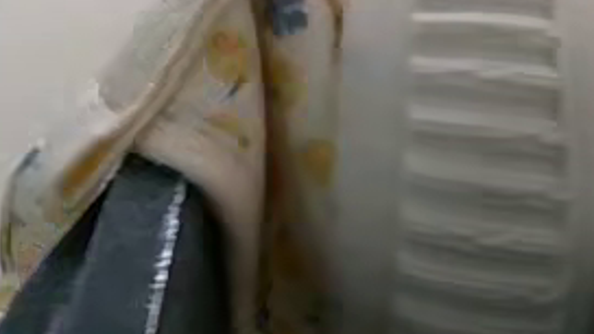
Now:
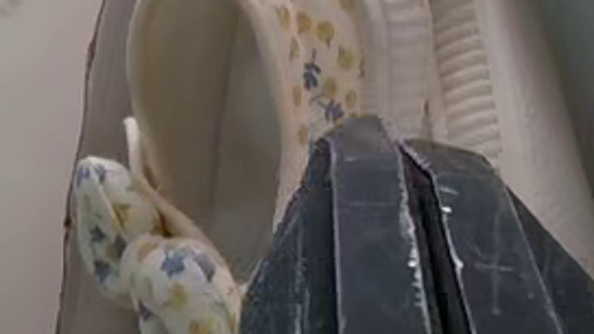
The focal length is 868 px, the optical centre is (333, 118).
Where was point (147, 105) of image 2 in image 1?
hidden
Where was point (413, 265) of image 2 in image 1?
on the gripper
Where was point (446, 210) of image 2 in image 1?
on the gripper
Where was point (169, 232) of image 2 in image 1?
out of view
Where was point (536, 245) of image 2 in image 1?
on the gripper
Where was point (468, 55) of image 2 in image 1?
moved
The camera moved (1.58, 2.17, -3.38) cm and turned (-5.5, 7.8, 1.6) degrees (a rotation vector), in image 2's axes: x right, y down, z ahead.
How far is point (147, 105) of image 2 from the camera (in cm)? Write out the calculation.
Match in image 1: hidden, so can't triangulate
Depth ~ 20.0 cm
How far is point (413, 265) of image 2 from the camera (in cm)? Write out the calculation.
Match in image 1: it moves with the camera, so can't triangulate
Depth ~ 6.6 cm
